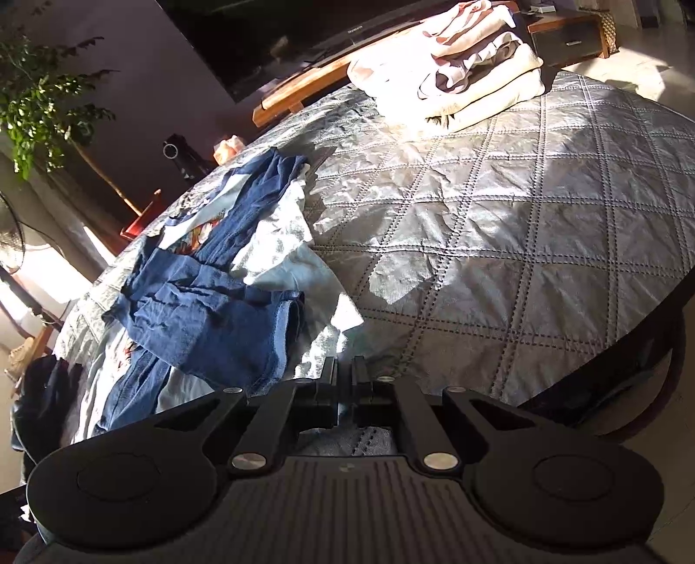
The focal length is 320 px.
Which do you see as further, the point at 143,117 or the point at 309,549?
the point at 143,117

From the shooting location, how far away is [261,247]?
289mm

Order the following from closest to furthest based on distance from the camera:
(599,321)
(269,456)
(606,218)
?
(269,456), (599,321), (606,218)

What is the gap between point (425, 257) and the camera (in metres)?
0.194

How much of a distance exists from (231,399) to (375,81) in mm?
343

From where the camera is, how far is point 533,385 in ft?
0.394

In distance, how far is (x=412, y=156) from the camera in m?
0.278

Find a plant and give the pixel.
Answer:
(39, 95)

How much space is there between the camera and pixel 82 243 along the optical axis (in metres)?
1.080

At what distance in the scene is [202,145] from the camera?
3.931 ft

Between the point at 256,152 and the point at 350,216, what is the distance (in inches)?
15.14

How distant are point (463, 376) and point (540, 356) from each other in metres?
0.037

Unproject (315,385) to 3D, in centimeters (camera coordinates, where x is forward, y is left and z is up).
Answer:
(10.2, 1.0, -3.1)

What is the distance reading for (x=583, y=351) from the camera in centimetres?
11.5

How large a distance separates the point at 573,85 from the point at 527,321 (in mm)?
310

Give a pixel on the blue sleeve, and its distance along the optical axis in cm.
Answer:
(208, 321), 25.2 cm

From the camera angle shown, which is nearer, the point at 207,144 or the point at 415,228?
the point at 415,228

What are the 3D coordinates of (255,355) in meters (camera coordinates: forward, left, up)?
(0.204, 0.060, -0.042)

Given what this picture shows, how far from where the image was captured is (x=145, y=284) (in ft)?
1.343
